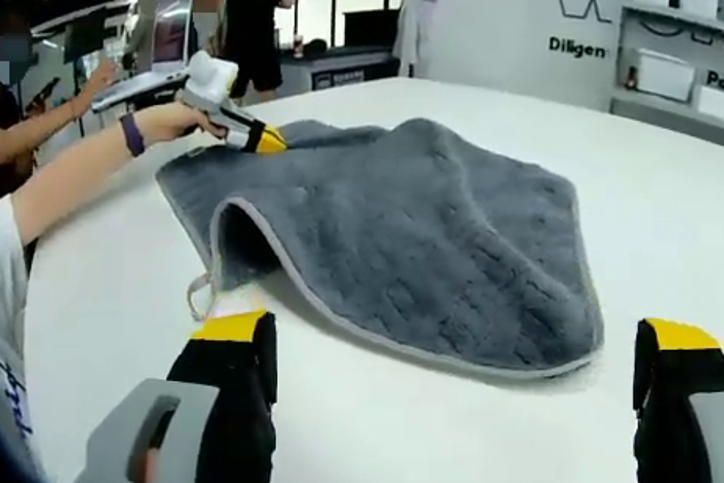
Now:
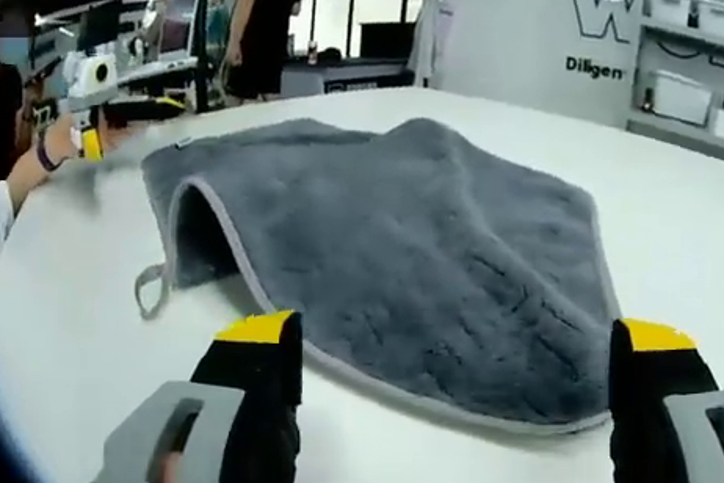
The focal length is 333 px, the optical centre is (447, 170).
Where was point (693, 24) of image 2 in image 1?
[674, 4]
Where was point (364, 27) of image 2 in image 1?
[347, 16]
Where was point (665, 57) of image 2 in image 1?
[647, 35]
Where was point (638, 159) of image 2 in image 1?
[618, 143]
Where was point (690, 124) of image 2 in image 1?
[673, 101]
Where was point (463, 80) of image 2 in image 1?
[448, 65]
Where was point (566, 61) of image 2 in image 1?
[549, 42]
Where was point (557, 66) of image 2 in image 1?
[540, 47]
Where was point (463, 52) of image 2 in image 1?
[447, 38]
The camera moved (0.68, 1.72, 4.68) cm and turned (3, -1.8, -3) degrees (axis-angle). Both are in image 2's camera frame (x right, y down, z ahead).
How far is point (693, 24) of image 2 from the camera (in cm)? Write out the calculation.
Match in image 1: (674, 4)
Lens distortion: too large to triangulate
Depth by eye ~ 151.6 cm
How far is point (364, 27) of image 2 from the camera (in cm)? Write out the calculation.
Match in image 1: (347, 16)
Lens distortion: too large to triangulate
Depth by eye ~ 407.3 cm
